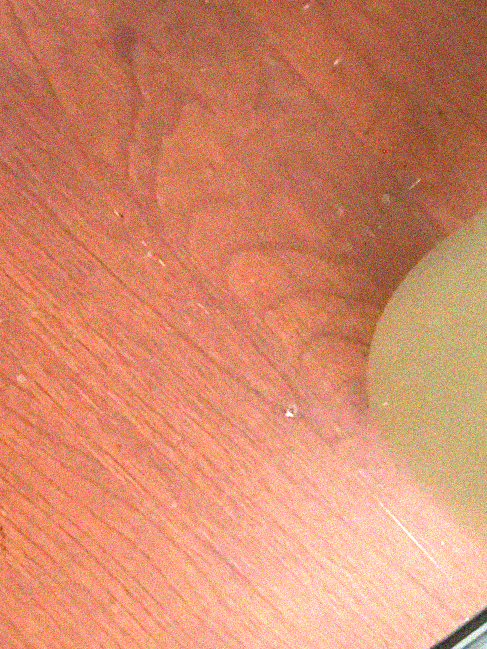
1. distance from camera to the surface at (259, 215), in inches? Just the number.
7.7
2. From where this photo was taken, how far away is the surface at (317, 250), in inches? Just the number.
7.6
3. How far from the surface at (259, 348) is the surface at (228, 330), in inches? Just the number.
0.4
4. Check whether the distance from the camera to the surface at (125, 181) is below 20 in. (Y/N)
Y
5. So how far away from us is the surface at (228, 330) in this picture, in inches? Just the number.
7.7
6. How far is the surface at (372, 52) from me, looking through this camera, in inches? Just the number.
7.7
